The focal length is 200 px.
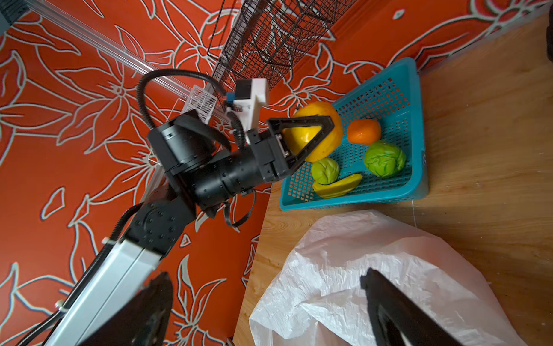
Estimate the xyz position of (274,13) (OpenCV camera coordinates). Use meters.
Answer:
(-0.006, -0.331, 0.436)

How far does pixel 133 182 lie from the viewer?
0.644 metres

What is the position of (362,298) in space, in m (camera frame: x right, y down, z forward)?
(0.104, 0.142, 0.254)

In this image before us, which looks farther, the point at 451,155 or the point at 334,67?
the point at 334,67

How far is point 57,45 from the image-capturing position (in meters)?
0.590

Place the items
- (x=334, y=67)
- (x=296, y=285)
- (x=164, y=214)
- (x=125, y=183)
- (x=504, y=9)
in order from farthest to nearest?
(x=125, y=183) → (x=334, y=67) → (x=504, y=9) → (x=296, y=285) → (x=164, y=214)

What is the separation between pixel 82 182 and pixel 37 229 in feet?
0.465

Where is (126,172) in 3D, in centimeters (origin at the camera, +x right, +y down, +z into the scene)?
(-49.1, -0.2, 63.8)

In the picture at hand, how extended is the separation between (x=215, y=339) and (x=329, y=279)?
64.0cm

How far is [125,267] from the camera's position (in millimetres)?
239

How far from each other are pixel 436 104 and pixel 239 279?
782 mm

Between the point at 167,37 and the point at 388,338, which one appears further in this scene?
the point at 167,37

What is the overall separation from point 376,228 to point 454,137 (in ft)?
0.685

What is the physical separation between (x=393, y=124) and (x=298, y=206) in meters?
0.284

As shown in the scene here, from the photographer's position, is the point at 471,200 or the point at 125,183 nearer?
the point at 471,200

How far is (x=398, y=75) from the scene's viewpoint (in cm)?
40.1

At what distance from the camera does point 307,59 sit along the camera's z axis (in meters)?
0.539

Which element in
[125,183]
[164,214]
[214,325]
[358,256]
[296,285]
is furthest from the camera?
[214,325]

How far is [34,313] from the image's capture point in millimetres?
489

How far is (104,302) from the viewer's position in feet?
0.785

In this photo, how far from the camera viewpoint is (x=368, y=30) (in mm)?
441

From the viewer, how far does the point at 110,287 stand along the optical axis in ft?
0.780

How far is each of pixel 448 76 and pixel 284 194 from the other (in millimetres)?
430
